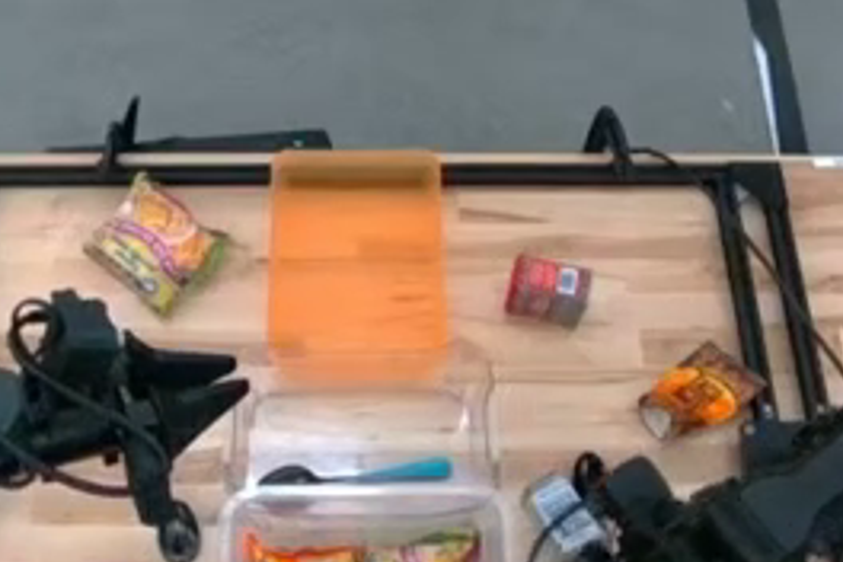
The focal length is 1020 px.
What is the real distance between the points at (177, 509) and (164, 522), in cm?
1.2
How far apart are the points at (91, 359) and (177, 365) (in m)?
0.092
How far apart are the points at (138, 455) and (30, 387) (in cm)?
9.8
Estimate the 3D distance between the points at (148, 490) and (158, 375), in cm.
11.7
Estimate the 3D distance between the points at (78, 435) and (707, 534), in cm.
44.3
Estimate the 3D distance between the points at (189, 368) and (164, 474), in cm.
11.9
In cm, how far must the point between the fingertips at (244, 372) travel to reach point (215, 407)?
3.6
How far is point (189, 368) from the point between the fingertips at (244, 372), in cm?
3.7
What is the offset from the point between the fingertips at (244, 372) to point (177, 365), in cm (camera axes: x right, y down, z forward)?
-4.5, -0.5, -0.7
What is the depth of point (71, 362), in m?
0.610
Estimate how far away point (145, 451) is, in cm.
60.2
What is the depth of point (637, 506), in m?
0.852
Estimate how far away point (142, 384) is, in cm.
69.9
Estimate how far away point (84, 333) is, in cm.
60.8
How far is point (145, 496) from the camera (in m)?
0.601
